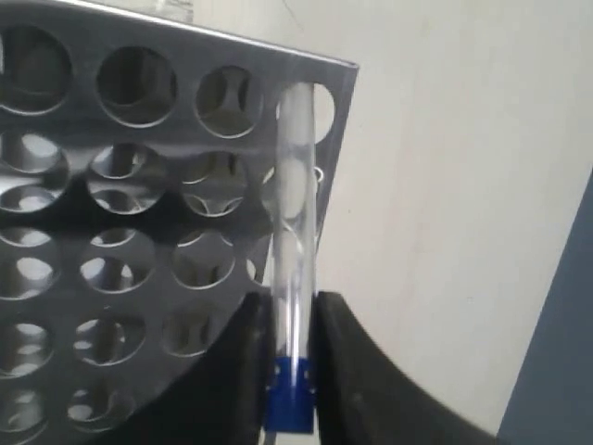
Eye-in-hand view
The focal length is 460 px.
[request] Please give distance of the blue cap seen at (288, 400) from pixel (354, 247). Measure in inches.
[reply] The distance from the blue cap seen at (288, 400) to pixel (354, 247) is 7.9 inches.
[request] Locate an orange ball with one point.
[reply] No orange ball in view, so I can't say.
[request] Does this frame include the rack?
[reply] Yes.
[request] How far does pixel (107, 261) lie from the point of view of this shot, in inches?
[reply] Seen from the camera, pixel (107, 261) lies at a depth of 5.5 inches.
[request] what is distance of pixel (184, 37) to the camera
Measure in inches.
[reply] The distance between the camera and pixel (184, 37) comes out to 4.9 inches.
